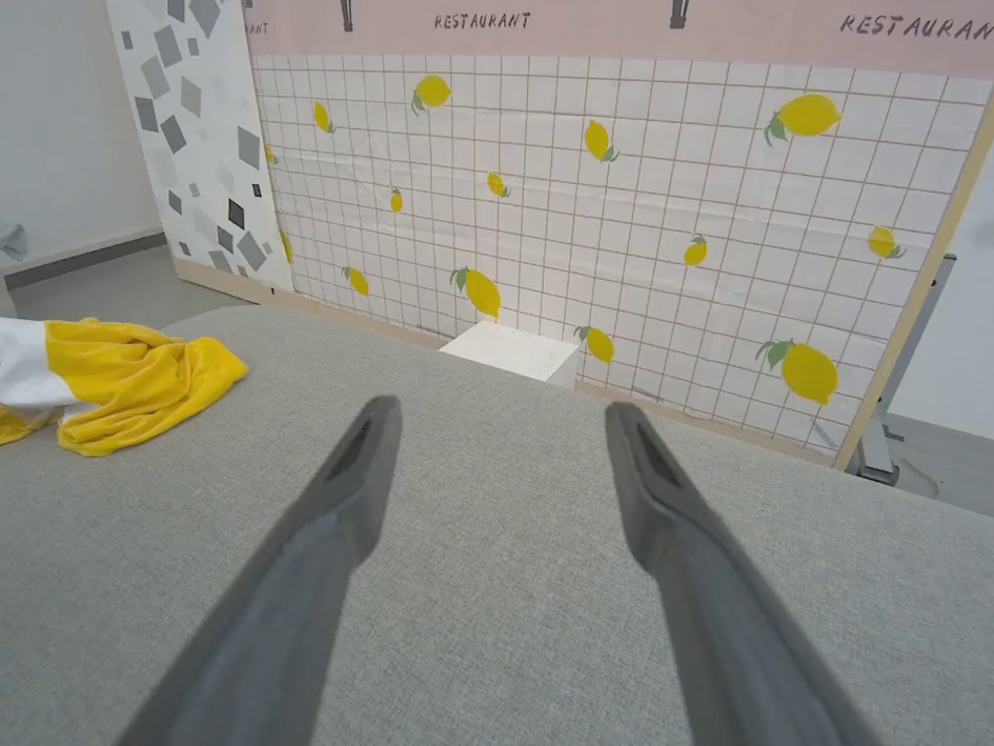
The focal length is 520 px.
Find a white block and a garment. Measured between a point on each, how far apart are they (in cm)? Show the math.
White block: pixel (490, 344), depth ≈ 99.0 cm
Garment: pixel (4, 376), depth ≈ 35.0 cm
Offset across the image ≈ 34.7 cm
Depth offset = 99.0 - 35.0 = 64.0 cm
Distance = sqrt(offset across the image^2 + depth offset^2) = sqrt(34.7^2 + 64.0^2) = 72.8 cm
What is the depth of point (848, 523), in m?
0.33
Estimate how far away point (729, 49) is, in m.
0.68
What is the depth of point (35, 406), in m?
0.36
